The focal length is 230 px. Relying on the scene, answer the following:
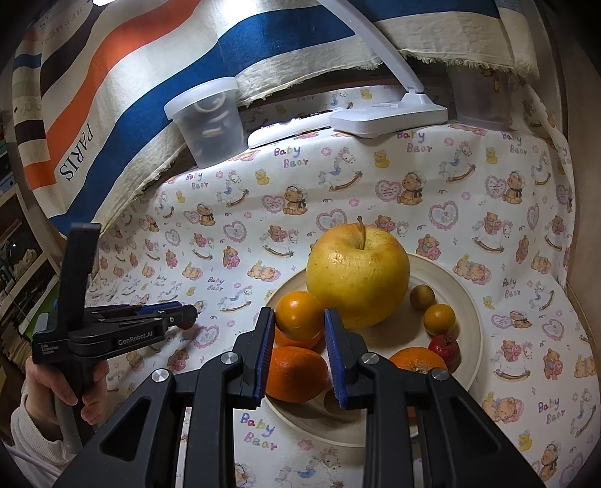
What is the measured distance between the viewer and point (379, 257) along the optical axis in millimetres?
161

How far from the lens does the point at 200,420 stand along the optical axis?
0.143 feet

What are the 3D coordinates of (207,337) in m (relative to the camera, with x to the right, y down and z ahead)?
(-0.105, 0.103, 0.232)

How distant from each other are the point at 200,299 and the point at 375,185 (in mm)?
261

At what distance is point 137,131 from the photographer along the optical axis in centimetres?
23.7

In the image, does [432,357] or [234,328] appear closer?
[432,357]

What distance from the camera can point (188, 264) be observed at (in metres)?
0.356

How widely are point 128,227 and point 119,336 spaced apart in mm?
337

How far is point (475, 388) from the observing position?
0.385 ft

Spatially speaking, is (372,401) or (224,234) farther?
(224,234)

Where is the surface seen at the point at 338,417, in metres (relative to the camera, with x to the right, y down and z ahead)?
(0.027, 0.123, 0.131)

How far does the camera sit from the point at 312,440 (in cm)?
12.4

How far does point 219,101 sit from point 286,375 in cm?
29.4

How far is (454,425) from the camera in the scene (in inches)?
1.53

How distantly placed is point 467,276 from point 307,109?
311 millimetres

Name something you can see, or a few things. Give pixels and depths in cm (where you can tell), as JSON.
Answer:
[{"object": "clear lidded tub", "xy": [208, 119]}, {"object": "small orange fruit", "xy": [299, 315], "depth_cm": 11.0}, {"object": "striped cloth", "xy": [128, 73]}]

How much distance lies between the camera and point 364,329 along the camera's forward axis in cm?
19.2

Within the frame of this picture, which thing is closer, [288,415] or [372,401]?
[372,401]
